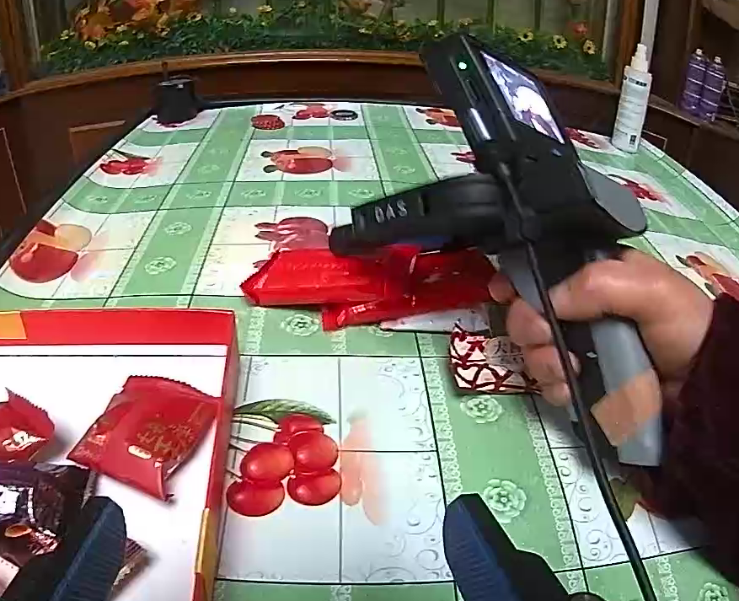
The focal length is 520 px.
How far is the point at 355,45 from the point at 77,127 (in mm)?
813

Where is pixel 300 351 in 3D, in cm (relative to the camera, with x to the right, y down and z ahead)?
(-3.9, 2.9, 29.3)

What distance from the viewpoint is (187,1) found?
46.58 inches

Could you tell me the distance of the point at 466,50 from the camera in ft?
0.770

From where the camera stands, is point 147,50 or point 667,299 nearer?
point 667,299

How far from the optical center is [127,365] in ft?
0.816

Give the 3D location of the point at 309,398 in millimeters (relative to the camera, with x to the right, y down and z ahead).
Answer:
(-31, 50, 264)

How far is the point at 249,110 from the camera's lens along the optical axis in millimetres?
715

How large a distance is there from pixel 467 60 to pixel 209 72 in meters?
1.215

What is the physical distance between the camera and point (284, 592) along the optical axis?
0.175 meters

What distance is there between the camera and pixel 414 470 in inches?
9.10

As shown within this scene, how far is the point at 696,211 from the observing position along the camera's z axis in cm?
56.8

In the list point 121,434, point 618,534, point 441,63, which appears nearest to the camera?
point 121,434

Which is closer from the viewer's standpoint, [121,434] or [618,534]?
[121,434]

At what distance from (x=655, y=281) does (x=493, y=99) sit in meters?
0.107

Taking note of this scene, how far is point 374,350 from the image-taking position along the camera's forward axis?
0.984 ft

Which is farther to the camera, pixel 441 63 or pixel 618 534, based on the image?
pixel 441 63

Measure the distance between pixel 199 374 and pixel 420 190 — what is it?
140 mm

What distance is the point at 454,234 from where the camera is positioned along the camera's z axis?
0.768 feet

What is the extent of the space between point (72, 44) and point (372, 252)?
4.565 ft

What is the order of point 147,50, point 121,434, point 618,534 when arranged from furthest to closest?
point 147,50 → point 618,534 → point 121,434

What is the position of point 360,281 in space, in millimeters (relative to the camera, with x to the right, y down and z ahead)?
(-5, -12, 310)

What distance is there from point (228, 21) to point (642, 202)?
1185 millimetres
